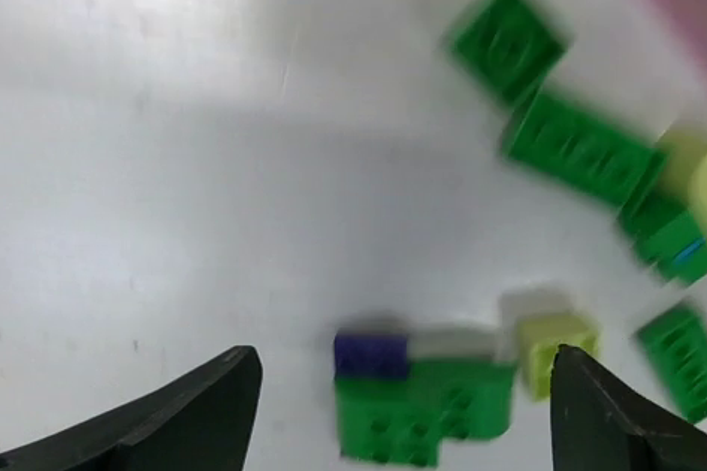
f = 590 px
Prompt: Zoomed in at the bottom of this image and scrolling up, which of the blue brick seen at (362, 355) or the green square brick seen at (507, 48) comes into view first?
Response: the blue brick

Prompt: In the camera image, which one lacks the other on its right side: the blue brick seen at (362, 355) or the green square brick seen at (507, 48)?
Response: the green square brick

Prompt: Assuming the lens faces south, is the green square brick seen at (507, 48) east or west of the blue brick seen at (362, 355)?
Response: west

Prompt: Sweeping your gaze up the frame from its lower edge, which would you notice first, the blue brick seen at (362, 355) or the green square brick seen at (507, 48)?
Response: the blue brick

